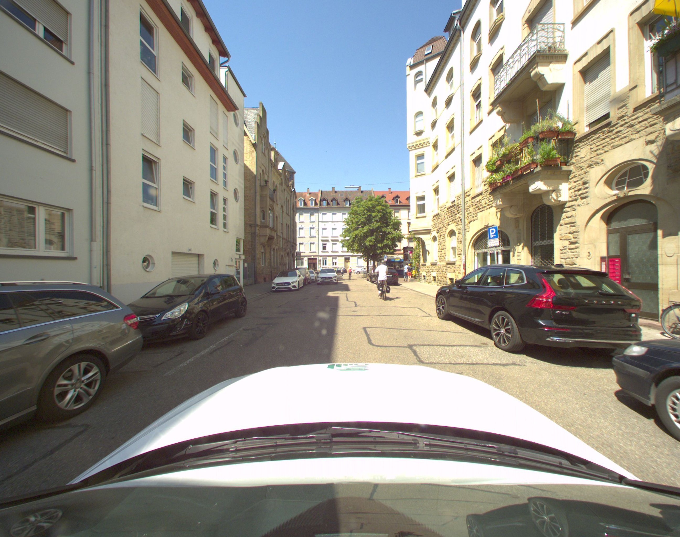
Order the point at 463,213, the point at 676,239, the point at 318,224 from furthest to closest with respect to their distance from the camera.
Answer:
the point at 318,224, the point at 463,213, the point at 676,239

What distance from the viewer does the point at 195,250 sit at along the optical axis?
13382 millimetres

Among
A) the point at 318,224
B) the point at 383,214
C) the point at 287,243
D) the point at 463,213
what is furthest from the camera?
the point at 318,224

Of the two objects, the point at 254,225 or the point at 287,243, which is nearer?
the point at 254,225

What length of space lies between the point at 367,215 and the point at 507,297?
2788cm

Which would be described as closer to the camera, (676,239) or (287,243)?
(676,239)

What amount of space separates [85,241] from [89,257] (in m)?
0.50

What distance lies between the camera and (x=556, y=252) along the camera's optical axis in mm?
8594

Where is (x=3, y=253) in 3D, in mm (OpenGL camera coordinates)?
(-7957, 305, -5923)

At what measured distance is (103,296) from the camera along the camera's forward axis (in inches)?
134

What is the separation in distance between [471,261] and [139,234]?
15820 millimetres

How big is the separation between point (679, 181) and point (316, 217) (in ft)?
189

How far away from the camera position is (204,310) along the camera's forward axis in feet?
20.2

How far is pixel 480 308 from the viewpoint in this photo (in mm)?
5518

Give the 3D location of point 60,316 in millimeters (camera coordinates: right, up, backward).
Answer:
(-3172, -540, -2842)

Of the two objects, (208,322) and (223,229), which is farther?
(223,229)

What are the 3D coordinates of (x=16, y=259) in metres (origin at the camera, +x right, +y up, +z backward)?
(-7.83, 0.18, -6.07)

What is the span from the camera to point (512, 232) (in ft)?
35.4

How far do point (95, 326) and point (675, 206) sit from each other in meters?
10.7

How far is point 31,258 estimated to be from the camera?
20.6ft

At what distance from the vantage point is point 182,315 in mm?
5385

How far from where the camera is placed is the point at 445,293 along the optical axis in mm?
7204

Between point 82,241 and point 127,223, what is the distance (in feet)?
5.89
